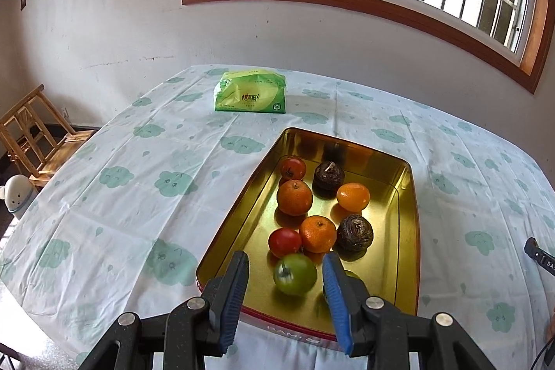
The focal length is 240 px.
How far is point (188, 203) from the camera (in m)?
0.272
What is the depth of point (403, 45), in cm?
66.0
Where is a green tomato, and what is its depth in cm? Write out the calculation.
Location: (295, 273)
Endpoints: (295, 253), (295, 295)
Size in pixels = 295 − 253 = 42 px
True size ≈ 3.6 cm
Depth = focal length × true size / size in pixels = 240 × 3.6 / 42 = 20.6 cm
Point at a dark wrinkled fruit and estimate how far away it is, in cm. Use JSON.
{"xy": [356, 235], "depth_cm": 23.5}
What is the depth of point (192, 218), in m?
0.257
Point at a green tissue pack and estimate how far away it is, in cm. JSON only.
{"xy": [259, 91], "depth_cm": 40.8}
